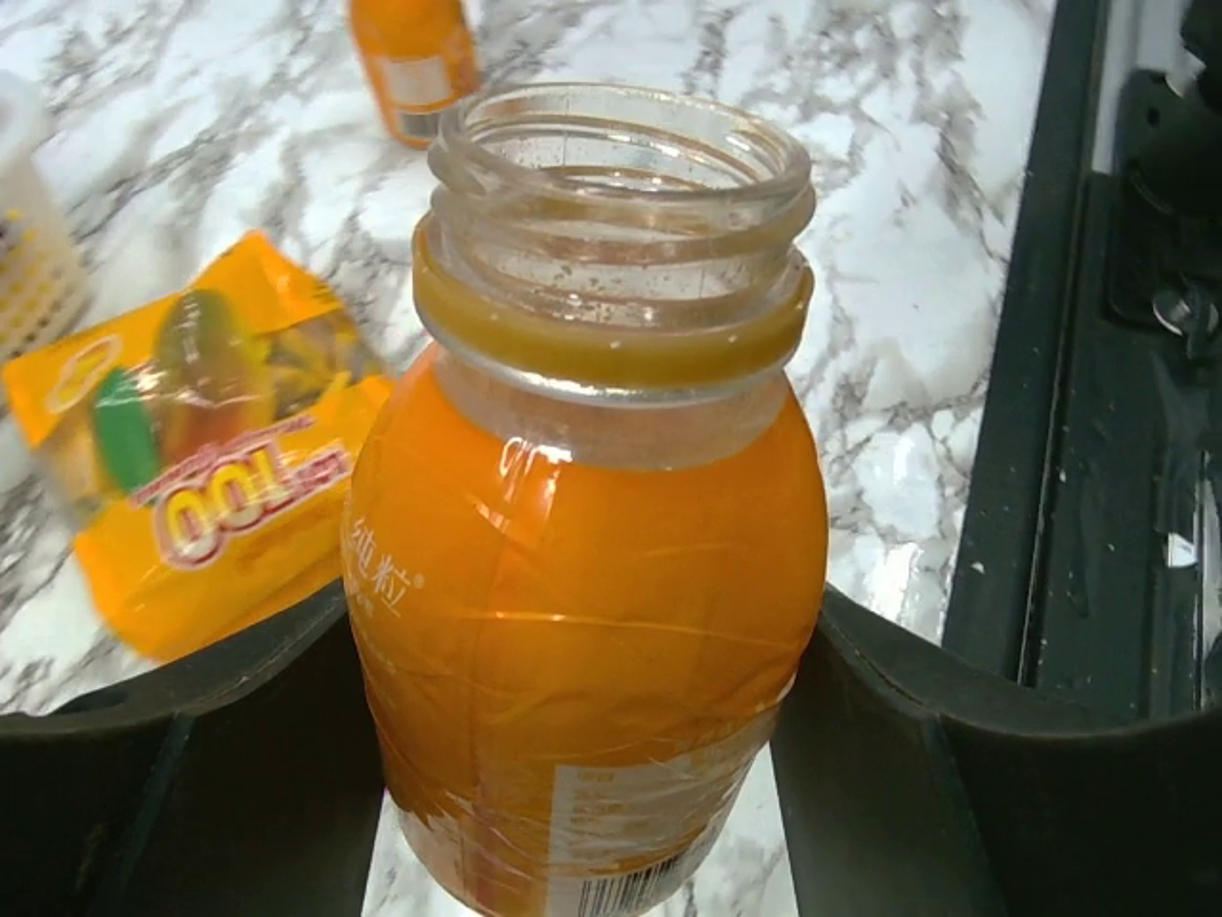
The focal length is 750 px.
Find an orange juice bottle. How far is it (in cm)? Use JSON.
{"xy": [587, 514], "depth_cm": 7.3}
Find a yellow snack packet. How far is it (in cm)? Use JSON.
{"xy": [197, 425], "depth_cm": 28.0}
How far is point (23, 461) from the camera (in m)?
0.359
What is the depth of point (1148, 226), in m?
0.398
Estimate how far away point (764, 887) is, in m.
0.270
